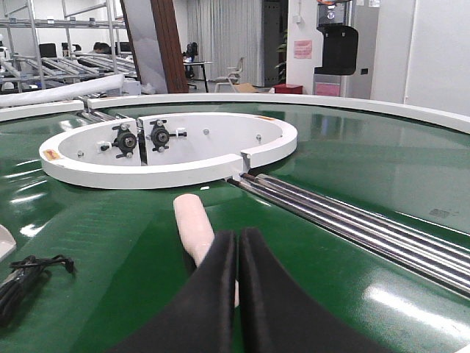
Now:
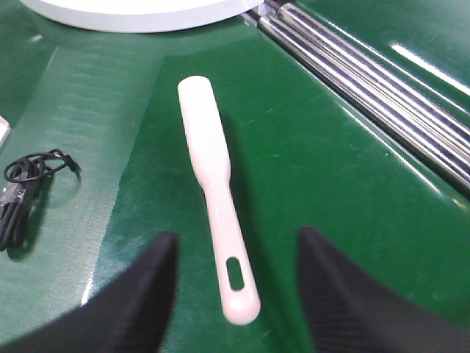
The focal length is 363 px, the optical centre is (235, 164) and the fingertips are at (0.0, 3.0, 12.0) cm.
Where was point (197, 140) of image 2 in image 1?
[187, 225]
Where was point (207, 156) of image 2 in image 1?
[194, 232]
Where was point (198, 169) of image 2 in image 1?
[186, 241]
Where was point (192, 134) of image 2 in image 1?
[182, 224]
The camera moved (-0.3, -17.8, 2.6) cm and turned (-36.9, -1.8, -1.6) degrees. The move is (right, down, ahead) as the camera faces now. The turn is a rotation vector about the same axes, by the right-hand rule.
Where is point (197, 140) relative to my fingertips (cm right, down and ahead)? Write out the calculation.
In image 1: (187, 225)
Lens distortion: small
Without the rotation = (187, 225) rotated by (36.9, 1.8, 1.6) degrees = (196, -25)
Disparity in y = -25 - 140 = -165 px
Pixels from centre = -25 - 164 = -189 px
Depth = (focal length · move down - pixels from centre · move ahead) / disparity = (363 · (-17.8) - (-189) · 2.6) / (-165) = (-6461.4 - (-491.4)) / (-165) = -5970 / (-165) = 36.2 cm
Right of the camera = (x - centre x) · depth / focal length = (197 - 235) · 36.2 / 363 = -3.8 cm
Down from the camera = (y - centre y) · depth / focal length = (140 - 164) · 36.2 / 363 = -2.4 cm
Offset = (right, down, depth) - fingertips = (-3.8, -2.4, 36.2) - (0.0, 3.0, 12.0) = (-3.8, -5.4, 24.2) cm
Would closing now pinch that exact spot? no
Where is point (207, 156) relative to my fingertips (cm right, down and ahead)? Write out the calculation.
In image 1: (194, 232)
Lens distortion: small
Without the rotation = (194, 232) rotated by (36.9, 1.8, 1.6) degrees = (204, -16)
Disparity in y = -16 - 156 = -172 px
Pixels from centre = -16 - 164 = -180 px
Depth = (focal length · move down - pixels from centre · move ahead) / disparity = (363 · (-17.8) - (-180) · 2.6) / (-172) = (-6461.4 - (-468)) / (-172) = -5993.4 / (-172) = 34.8 cm
Right of the camera = (x - centre x) · depth / focal length = (207 - 235) · 34.8 / 363 = -2.7 cm
Down from the camera = (y - centre y) · depth / focal length = (156 - 164) · 34.8 / 363 = -0.8 cm
Offset = (right, down, depth) - fingertips = (-2.7, -0.8, 34.8) - (0.0, 3.0, 12.0) = (-2.7, -3.8, 22.8) cm
Would closing now pinch that exact spot? no
